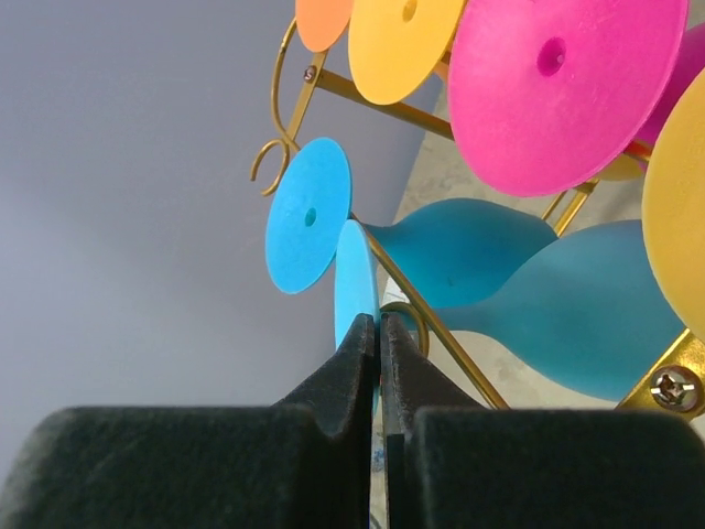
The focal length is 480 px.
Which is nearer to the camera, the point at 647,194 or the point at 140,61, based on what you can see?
the point at 647,194

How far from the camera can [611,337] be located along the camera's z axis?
0.571 feet

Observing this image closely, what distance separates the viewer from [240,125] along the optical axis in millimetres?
598

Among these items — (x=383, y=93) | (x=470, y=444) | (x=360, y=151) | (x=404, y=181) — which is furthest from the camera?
(x=404, y=181)

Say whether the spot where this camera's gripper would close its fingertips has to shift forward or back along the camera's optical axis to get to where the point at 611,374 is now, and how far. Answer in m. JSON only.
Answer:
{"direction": "forward", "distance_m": 0.029}

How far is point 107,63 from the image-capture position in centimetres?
51.4

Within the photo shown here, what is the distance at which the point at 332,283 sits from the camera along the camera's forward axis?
74.5cm

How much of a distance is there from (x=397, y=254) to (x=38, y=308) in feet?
1.624

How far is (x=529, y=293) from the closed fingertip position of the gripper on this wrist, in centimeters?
7.8

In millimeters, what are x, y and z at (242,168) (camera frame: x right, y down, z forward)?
(-138, -122, 619)

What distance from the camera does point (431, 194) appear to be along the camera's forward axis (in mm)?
661

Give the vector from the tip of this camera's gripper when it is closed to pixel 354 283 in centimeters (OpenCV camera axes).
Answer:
(-0.7, -1.1, 2.0)

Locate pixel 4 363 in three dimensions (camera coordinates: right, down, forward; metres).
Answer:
(-0.399, 0.114, 0.570)

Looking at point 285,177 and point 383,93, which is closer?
point 383,93

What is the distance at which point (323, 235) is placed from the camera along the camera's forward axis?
0.221 m

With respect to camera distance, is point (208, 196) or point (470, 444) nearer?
point (470, 444)

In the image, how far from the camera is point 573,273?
185 mm

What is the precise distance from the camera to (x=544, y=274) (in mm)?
193

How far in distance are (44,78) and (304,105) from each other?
37.5 centimetres

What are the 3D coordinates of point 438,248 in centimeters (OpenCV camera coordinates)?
(4.8, -0.9, 26.2)

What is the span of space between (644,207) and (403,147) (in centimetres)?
62.9

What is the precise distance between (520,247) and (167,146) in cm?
44.8

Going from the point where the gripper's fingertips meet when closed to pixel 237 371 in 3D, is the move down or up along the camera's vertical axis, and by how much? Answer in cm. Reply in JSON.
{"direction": "down", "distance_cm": 14.3}

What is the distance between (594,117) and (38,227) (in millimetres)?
584

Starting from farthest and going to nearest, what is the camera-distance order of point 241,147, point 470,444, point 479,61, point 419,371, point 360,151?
1. point 360,151
2. point 241,147
3. point 479,61
4. point 419,371
5. point 470,444

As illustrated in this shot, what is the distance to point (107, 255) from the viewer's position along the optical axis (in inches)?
22.88
